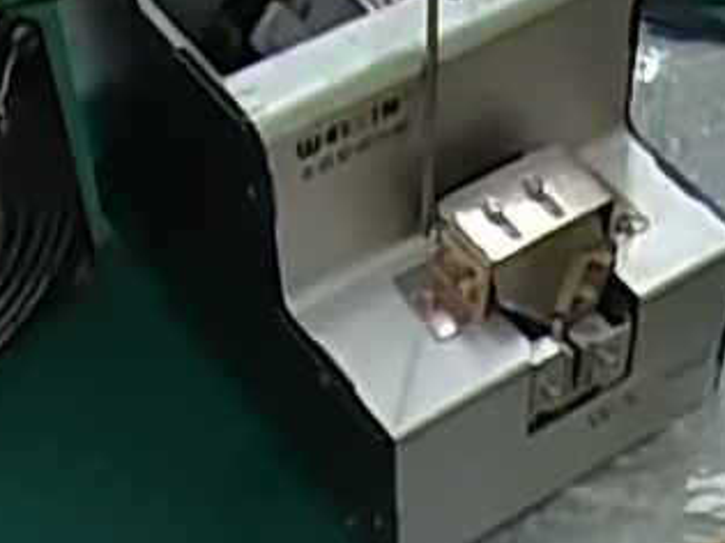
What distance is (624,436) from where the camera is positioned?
504 millimetres

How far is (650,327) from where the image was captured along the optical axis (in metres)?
0.463

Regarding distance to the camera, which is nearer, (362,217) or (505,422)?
(362,217)

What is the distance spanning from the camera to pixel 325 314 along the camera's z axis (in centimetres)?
44.8

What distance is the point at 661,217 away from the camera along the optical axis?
465 millimetres

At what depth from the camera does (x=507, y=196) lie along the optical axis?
445mm

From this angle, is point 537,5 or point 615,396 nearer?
point 537,5

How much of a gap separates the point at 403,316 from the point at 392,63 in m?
0.073

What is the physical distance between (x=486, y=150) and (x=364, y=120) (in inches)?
2.01

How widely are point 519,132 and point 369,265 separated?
0.057 m

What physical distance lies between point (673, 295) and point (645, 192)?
0.033 metres

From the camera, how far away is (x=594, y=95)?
0.469 metres

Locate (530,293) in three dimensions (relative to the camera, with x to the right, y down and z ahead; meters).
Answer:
(0.045, 0.006, 0.441)

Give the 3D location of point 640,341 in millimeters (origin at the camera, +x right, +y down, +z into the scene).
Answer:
(79, 20, 465)

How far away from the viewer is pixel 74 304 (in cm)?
55.2

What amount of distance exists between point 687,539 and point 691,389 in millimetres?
45

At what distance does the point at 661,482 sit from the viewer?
50.1 centimetres

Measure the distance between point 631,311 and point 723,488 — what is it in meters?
0.077

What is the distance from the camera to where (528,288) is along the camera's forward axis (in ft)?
1.441

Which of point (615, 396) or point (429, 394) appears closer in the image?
point (429, 394)

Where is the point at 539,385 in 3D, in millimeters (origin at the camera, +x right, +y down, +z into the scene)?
(49, 31, 452)
